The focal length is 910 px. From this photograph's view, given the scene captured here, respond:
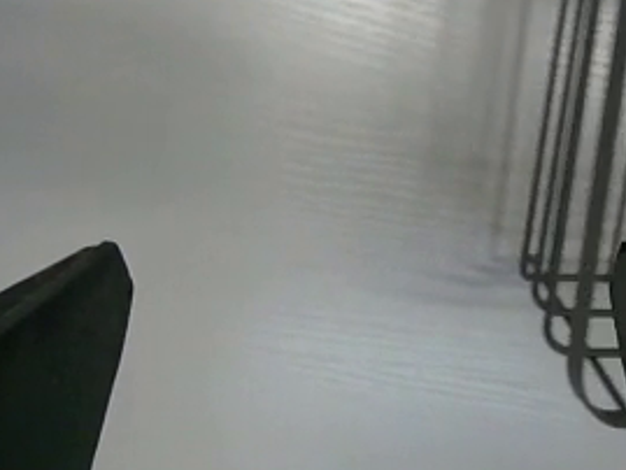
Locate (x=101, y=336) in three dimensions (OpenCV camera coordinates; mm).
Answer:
(-32, 15, 144)

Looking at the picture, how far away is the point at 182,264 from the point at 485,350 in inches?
5.51

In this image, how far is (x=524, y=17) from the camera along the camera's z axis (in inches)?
14.35

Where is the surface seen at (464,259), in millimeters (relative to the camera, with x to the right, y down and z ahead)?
(66, 10, 395)

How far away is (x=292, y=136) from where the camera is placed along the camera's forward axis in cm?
36.5

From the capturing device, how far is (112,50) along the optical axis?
0.342 metres

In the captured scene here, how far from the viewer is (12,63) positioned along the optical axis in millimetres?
338

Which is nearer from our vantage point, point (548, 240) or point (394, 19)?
point (394, 19)

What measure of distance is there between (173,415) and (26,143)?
128mm

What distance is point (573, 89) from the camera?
378 millimetres

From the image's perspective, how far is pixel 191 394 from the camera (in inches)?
15.49

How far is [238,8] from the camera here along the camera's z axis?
0.345 meters

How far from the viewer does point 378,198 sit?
37.9cm

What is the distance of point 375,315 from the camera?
1.299 feet

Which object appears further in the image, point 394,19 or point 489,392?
point 489,392

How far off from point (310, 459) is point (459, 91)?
174mm

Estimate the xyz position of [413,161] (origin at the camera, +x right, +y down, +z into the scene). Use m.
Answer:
(0.042, -0.031, 0.377)

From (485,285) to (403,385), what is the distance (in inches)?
2.25

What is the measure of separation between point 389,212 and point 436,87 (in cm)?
5.6

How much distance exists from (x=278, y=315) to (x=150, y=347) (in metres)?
0.053

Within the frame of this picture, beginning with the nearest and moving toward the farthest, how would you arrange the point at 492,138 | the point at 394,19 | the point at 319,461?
the point at 394,19
the point at 492,138
the point at 319,461

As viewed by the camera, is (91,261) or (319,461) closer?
(91,261)

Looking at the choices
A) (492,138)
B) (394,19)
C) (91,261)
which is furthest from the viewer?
(492,138)
